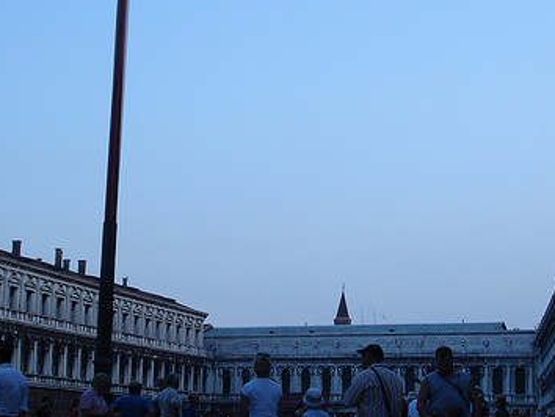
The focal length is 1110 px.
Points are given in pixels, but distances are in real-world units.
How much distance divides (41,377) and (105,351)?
63723 millimetres

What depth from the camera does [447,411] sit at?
10.5 meters

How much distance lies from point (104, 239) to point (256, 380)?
5472 millimetres

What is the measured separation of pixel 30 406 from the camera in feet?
240

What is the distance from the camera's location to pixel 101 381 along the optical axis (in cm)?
1582

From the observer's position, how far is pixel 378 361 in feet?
37.2

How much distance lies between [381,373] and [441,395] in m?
0.65

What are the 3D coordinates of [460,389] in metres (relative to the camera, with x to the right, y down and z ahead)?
(1.80, 1.79, 10.92)

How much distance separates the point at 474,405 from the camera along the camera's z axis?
37.0ft

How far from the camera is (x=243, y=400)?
1092 centimetres

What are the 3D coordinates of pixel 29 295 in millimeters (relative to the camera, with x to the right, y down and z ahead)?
(-17002, 5963, 77000)

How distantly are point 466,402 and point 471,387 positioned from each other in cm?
75

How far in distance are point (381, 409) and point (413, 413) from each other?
11473mm

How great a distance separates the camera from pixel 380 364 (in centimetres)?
1139

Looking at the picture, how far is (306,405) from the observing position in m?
11.6

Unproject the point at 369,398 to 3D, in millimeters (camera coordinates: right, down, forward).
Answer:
(879, 1824, 10633)

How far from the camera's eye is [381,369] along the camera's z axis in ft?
35.8
